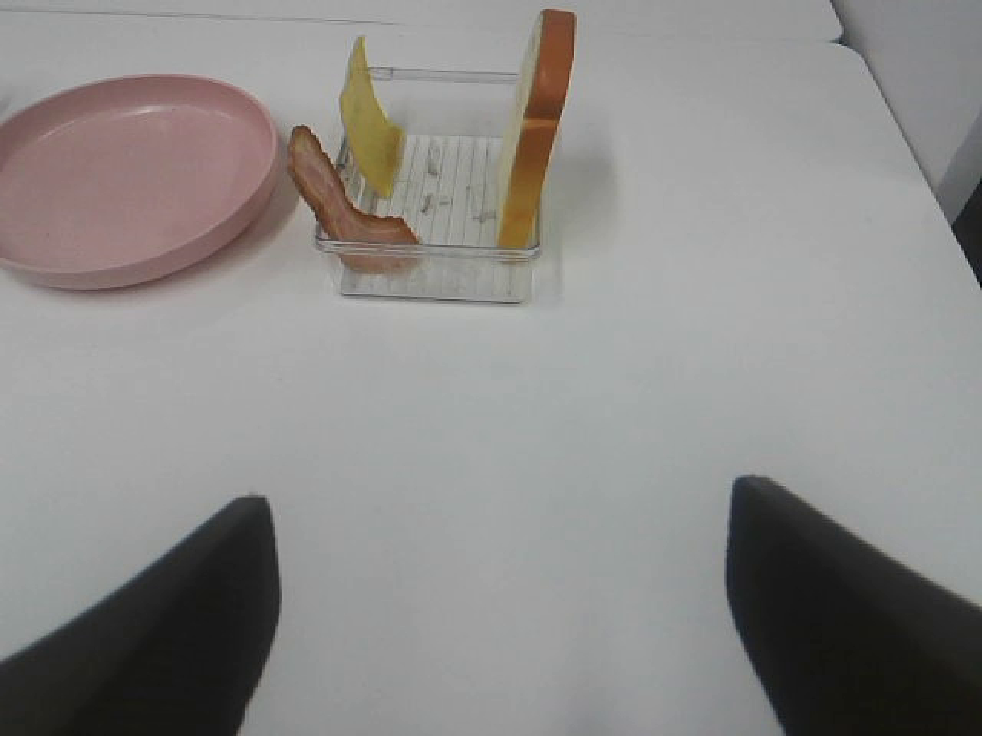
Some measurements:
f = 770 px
Treating the image as a 2D array with row 0 at the bottom, is the white bread slice at pixel (x=547, y=65) in a lower-numbered row than the bacon at pixel (x=315, y=177)? Answer in JSON.

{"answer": "no"}

A lid slides in horizontally and hides the white bread slice at pixel (x=547, y=65) only after hiding the bacon at pixel (x=315, y=177). From which side of the image does it enter: right or left? Answer in JSON.

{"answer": "left"}

If I want a cropped picture showing the white bread slice at pixel (x=547, y=65) without the bacon at pixel (x=315, y=177), should I cut from the right or left side? Answer in JSON.

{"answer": "left"}

